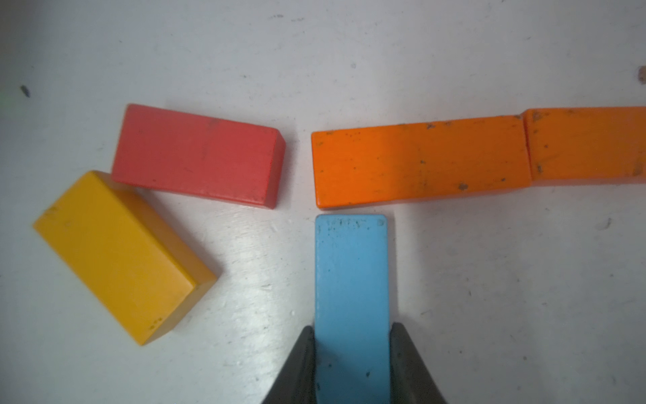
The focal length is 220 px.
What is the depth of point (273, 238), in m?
0.099
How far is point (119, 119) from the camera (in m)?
0.103
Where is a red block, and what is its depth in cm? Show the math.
Location: (198, 156)
Endpoints: (192, 195), (206, 116)
Apparent span = √((206 - 192)² + (195 - 116)²) = 80 px
Actual span ≈ 3.0 cm
Depth = focal length · actual span / apparent span = 220 · 3.0 / 80 = 8.2 cm
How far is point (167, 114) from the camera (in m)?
0.091
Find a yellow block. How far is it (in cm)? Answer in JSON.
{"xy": [118, 251], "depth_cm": 8.5}
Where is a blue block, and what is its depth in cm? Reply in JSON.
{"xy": [351, 272], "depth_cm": 8.5}
